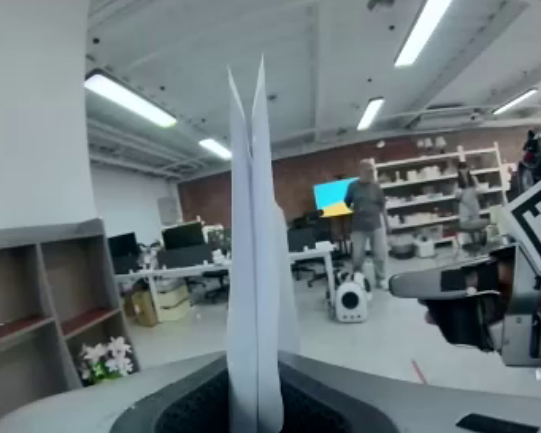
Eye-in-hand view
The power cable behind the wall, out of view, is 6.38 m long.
Q1. Which is at a greater distance from the camera, pixel column 180, row 113 or pixel column 427, row 124?
A1. pixel column 427, row 124

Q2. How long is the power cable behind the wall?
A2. The power cable behind the wall is 6.38 m long.

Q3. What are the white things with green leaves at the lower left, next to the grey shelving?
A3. They are white flowers.

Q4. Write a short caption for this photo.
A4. A robot gripper's view of a bright workspace with desks, shelves and people standing in the background.

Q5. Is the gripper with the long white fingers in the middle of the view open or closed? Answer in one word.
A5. Closed

Q6. What's the distance to pixel column 146, row 184 from the camera position? [feet] Leave out the unit.
A6. 16.3

Q7. I want to know how far pixel column 433, row 165 is from the camera. [feet] Leave out the unit.
A7. 15.6

Q8. From where this photo was taken, how far away is the point near column 251, row 289? [feet] Leave out the unit.
A8. 0.3

